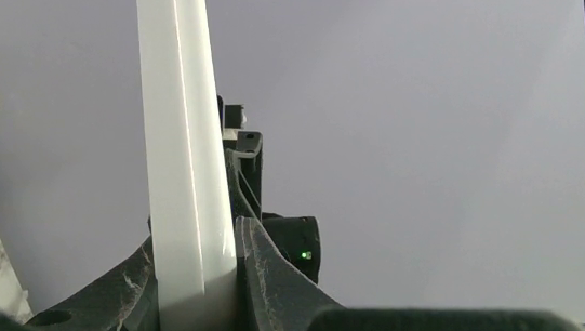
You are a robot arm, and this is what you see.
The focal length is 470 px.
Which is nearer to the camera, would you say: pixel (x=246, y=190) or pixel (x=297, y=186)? Pixel (x=246, y=190)
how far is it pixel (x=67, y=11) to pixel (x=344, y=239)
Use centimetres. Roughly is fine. 55 centimeters
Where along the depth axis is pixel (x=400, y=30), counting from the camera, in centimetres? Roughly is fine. 72 centimeters
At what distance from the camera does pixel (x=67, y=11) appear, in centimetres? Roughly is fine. 64 centimeters
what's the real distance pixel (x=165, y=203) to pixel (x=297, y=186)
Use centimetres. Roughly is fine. 65 centimeters
